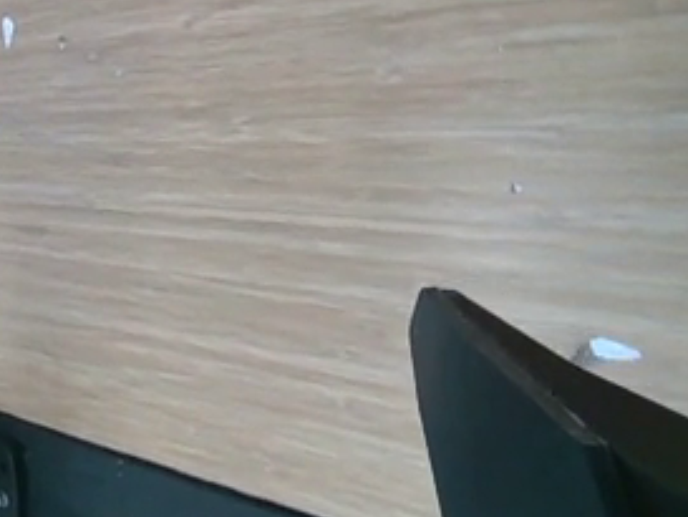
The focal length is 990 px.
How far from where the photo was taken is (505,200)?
0.358 m

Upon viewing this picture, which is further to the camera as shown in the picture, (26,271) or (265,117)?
(26,271)

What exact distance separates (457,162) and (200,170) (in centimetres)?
13.0

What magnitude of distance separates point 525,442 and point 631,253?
0.244 metres

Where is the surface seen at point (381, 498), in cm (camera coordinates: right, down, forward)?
(1.4, 9.7, 41.7)

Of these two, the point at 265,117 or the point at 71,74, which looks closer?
the point at 265,117

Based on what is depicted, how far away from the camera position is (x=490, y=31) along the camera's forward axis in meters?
0.348

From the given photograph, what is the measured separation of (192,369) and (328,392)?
8.0 cm

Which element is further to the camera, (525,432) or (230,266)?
(230,266)

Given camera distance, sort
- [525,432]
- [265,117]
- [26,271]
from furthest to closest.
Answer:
[26,271] > [265,117] > [525,432]

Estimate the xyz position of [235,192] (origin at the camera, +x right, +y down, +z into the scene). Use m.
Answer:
(-0.048, -0.029, 0.432)

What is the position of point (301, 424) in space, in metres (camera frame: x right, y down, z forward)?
(-0.020, 0.071, 0.436)

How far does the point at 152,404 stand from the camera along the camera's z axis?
19.39 inches

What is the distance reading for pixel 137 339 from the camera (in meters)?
0.490

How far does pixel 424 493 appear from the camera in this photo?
15.89 inches

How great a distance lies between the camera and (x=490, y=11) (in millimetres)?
347

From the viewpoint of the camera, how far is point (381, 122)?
0.381 metres

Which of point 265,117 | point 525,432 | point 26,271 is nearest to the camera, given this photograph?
point 525,432

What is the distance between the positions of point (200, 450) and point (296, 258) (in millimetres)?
119

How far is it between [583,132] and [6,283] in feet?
1.148

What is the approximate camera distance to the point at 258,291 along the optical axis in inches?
17.11

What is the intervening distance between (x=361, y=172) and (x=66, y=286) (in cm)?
20.5

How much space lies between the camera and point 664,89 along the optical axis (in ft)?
1.048
